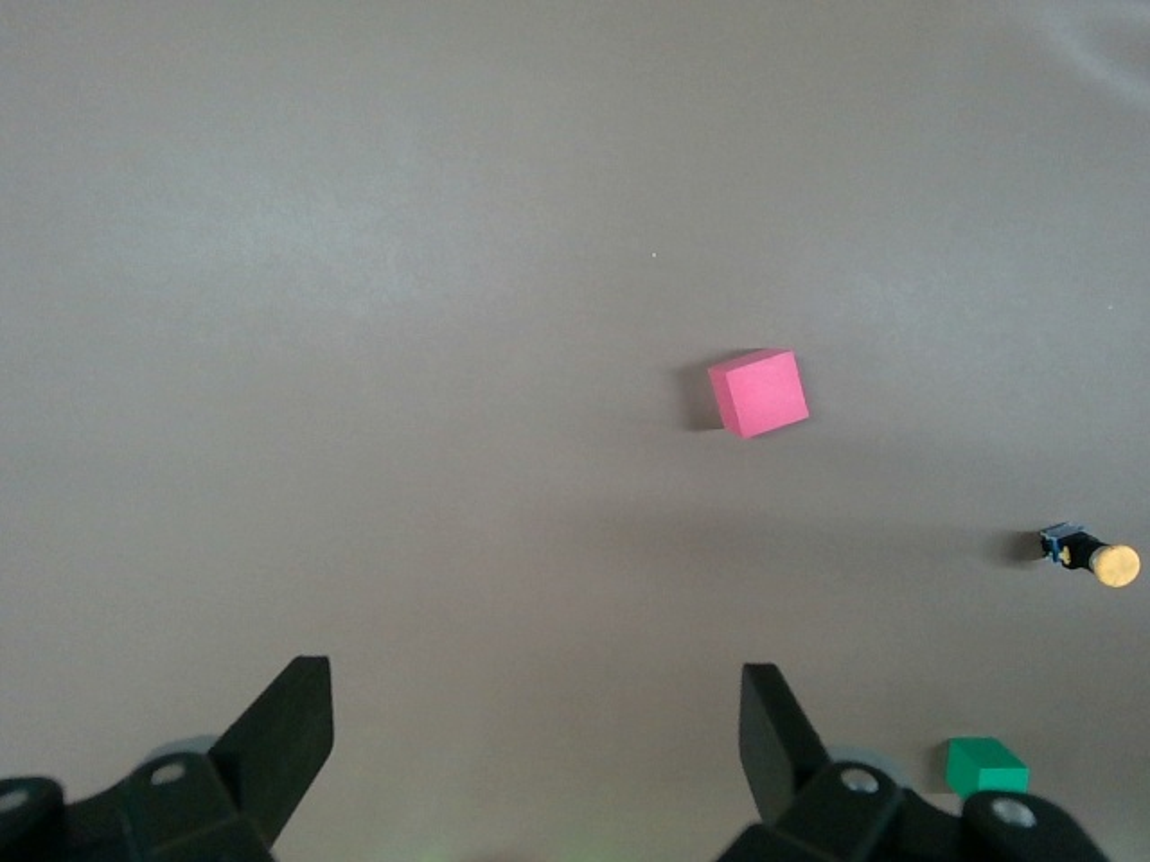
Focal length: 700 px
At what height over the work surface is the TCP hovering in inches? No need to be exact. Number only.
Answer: 19
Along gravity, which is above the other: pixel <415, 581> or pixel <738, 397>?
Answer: pixel <738, 397>
